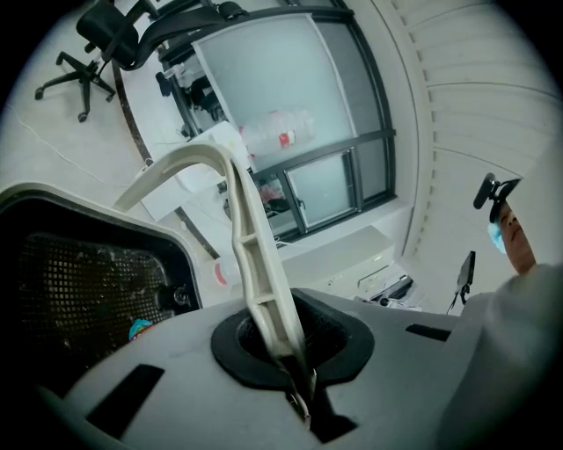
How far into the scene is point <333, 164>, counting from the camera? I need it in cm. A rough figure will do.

It's about 136 centimeters away.

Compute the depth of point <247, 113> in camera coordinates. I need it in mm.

Somewhere near 1018 millimeters.

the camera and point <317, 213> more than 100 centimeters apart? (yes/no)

yes

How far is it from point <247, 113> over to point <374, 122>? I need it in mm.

It's about 1440 millimeters.

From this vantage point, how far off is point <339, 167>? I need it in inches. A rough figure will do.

Somewhere near 54 inches.

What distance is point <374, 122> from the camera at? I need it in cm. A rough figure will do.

Roughly 117 centimeters.

